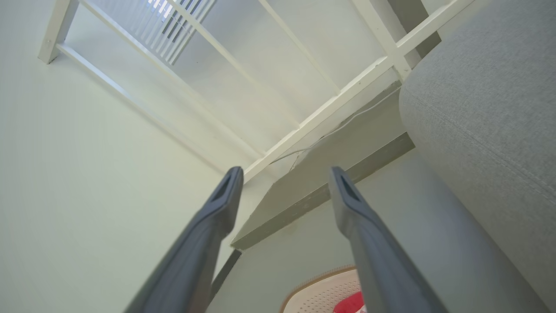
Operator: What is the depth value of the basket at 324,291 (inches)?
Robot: 19.8 in
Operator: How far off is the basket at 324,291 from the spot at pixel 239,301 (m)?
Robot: 0.473 m
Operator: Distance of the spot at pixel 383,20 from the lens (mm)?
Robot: 804 mm
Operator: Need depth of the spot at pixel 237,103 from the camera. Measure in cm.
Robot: 100.8 cm
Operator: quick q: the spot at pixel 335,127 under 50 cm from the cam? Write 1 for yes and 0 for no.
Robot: 0
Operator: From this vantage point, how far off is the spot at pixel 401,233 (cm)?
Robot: 52.7 cm
